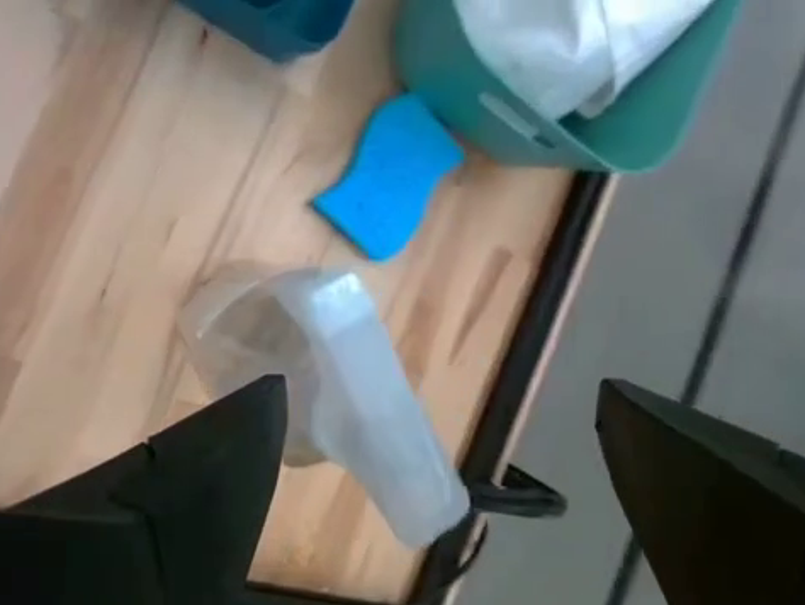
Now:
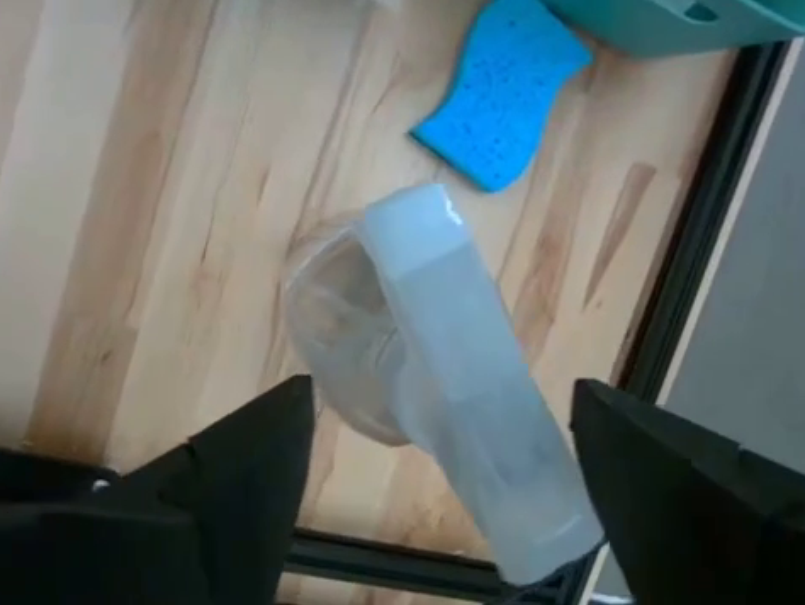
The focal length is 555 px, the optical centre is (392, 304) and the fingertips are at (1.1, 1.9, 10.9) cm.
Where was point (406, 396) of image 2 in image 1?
[322, 420]
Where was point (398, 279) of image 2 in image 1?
[329, 337]
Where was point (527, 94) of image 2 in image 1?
[412, 182]
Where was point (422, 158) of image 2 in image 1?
[319, 225]
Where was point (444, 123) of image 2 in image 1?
[340, 197]
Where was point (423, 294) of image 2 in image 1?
[346, 350]
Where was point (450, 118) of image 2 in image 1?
[347, 193]
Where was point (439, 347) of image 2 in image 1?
[357, 385]
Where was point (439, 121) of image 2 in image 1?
[336, 195]
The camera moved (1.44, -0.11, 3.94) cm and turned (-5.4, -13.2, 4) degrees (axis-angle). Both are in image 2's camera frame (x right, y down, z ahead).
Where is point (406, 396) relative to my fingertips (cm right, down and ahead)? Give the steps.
Match in image 1: (322, 420)
Lens distortion: small
Without the rotation = (322, 420) rotated by (5.4, 13.2, -4) degrees = (457, 366)
Parallax in x = 457 − 406 = 51 px
Pixels from centre = 457 − 392 = 65 px
Depth = (focal length × move right − pixels from centre × move ahead) / parallax = (555 × 1.44 − 65 × 3.94) / 51 = (799.2 − 256.1) / 51 = 543.1 / 51 = 10.6 cm
Right of the camera = (x − centre x) × depth / focal length = (406 − 392) × 10.6 / 555 = 0.3 cm
Down from the camera = (y − centre y) × depth / focal length = (396 − 304) × 10.6 / 555 = 1.8 cm
Offset = (right, down, depth) − fingertips = (0.3, 1.8, 10.6) − (1.1, 1.9, 10.9) = (-0.8, -0.1, -0.3) cm
Would the fingertips close on that exact spot? yes
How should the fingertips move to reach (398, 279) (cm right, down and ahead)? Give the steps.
Match in image 1: (329, 337)
Lens distortion: small
Without the rotation = (329, 337) rotated by (5.4, 13.2, -4) degrees = (458, 284)
Parallax in x = 458 − 398 = 60 px
Pixels from centre = 458 − 392 = 66 px
Depth = (focal length × move right − pixels from centre × move ahead) / parallax = (555 × 1.44 − 66 × 3.94) / 60 = (799.2 − 260.04) / 60 = 539.16 / 60 = 9.0 cm
Right of the camera = (x − centre x) × depth / focal length = (398 − 392) × 9.0 / 555 = 0.1 cm
Down from the camera = (y − centre y) × depth / focal length = (279 − 304) × 9.0 / 555 = -0.4 cm
Offset = (right, down, depth) − fingertips = (0.1, -0.4, 9.0) − (1.1, 1.9, 10.9) = (-1.0, -2.3, -1.9) cm
Would the fingertips close on that exact spot? no
